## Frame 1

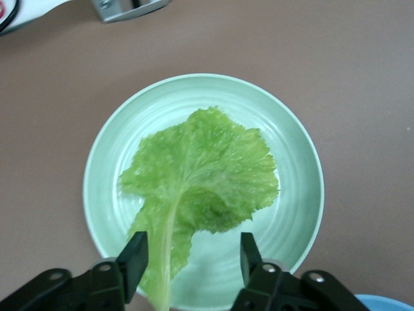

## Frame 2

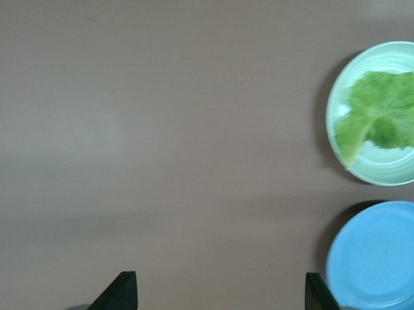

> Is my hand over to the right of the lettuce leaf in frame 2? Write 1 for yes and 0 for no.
0
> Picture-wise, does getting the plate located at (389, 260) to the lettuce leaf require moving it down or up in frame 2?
Up
